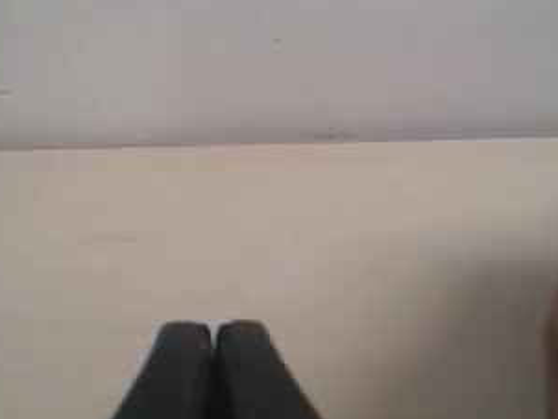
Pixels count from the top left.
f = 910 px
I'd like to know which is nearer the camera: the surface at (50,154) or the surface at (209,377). the surface at (209,377)
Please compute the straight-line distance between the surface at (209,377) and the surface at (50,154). 60.5 cm
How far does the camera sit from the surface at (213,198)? 62.7 cm
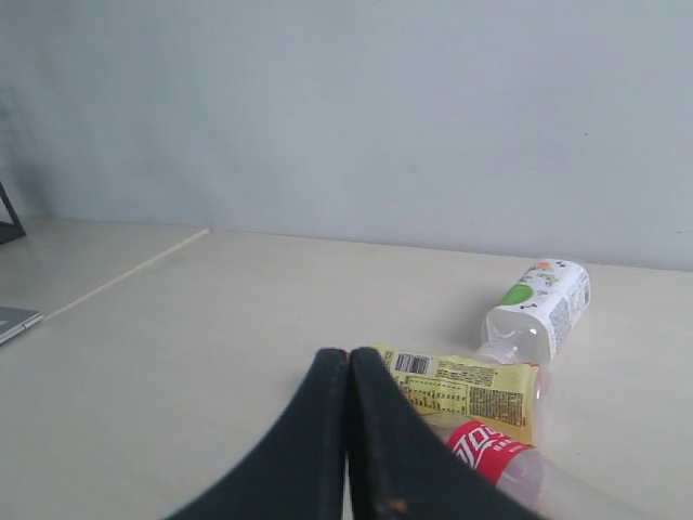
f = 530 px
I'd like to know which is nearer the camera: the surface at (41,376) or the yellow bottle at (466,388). the yellow bottle at (466,388)
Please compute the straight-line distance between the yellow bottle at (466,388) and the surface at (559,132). 35.6 cm
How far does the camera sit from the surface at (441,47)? 66.7 cm
